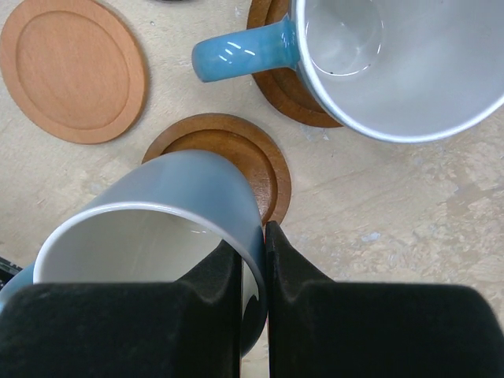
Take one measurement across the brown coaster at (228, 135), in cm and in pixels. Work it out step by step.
True span ≈ 9.5 cm
Edge pixels: (169, 128), (291, 190)
Span in the image = √((291 - 169)² + (190 - 128)²) = 137 px
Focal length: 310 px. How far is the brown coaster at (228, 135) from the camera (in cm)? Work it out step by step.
Depth = focal length × true span / span in the image = 310 × 9.5 / 137 = 21.5 cm
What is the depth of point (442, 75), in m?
0.13
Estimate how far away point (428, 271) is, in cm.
27.0
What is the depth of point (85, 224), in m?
0.12
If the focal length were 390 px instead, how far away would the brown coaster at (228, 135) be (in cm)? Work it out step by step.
Depth = focal length × true span / span in the image = 390 × 9.5 / 137 = 27.0 cm
